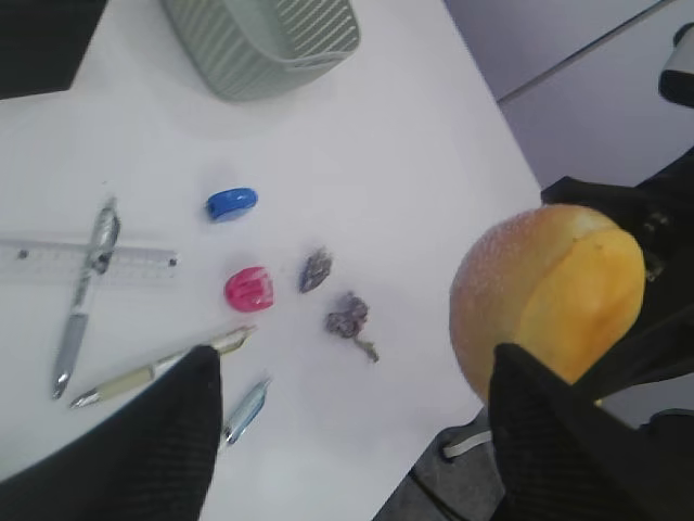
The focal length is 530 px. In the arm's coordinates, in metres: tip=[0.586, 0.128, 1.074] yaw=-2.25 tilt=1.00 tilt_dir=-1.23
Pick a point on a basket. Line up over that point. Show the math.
Basket: at (256, 49)
Where the gripper would land: (38, 448)
Gap right in the picture ≈ 0.072 m
Gap up in the picture ≈ 0.307 m
Picture right, in the arm's axes = (cos(yaw), sin(yaw)) = (cos(-2.25), sin(-2.25)) = (-0.628, -0.778)
Picture up, in the arm's axes = (-sin(yaw), cos(yaw)) = (0.778, -0.628)
Move = gap right · picture right + gap up · picture up = 0.072 · (-0.628, -0.778) + 0.307 · (0.778, -0.628) = (0.194, -0.249) m
Goal = tip + move = (0.586, 0.128) + (0.194, -0.249) = (0.780, -0.121) m
Length of the move = √(0.194² + (-0.249)²) = 0.316 m
Lined up before moving (within 0.02 m)? 0.316 ≥ 0.02, so no
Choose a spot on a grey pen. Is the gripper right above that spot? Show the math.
Grey pen: at (106, 227)
Where the gripper would land: (38, 448)
Gap right in the picture ≈ 0.009 m
Gap up in the picture ≈ 0.156 m
Picture right, in the arm's axes = (cos(yaw), sin(yaw)) = (cos(-2.25), sin(-2.25)) = (-0.628, -0.778)
Picture up, in the arm's axes = (-sin(yaw), cos(yaw)) = (0.778, -0.628)
Move = gap right · picture right + gap up · picture up = 0.009 · (-0.628, -0.778) + 0.156 · (0.778, -0.628) = (0.116, -0.105) m
Goal = tip + move = (0.586, 0.128) + (0.116, -0.105) = (0.702, 0.023) m
Length of the move = √(0.116² + (-0.105)²) = 0.156 m
Lined up (within 0.02 m)? 0.156 ≥ 0.02, so no
